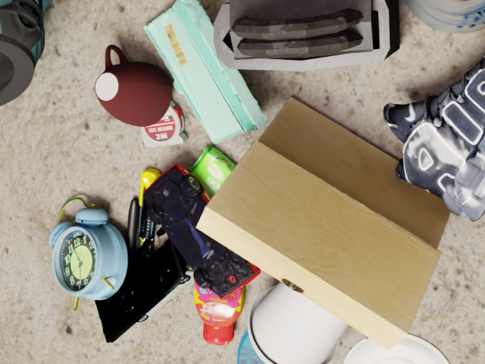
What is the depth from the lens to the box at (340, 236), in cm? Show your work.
Edge pixels: (240, 160), (431, 278)
Physical span across the line of sight ≈ 26.3 cm
Apparent span = √((431 - 240)² + (278 - 160)²) = 225 px
Focal length ≈ 720 px
Distance from the camera = focal length · physical span / apparent span = 720 · 26.3 / 225 = 84.2 cm
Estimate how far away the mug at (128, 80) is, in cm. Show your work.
Edge pixels: (100, 74), (168, 108)
Physical span across the line of sight ≈ 10.0 cm
Apparent span = √((168 - 100)² + (108 - 74)²) = 76 px
Distance from the camera = focal length · physical span / apparent span = 720 · 10.0 / 76 = 94.7 cm
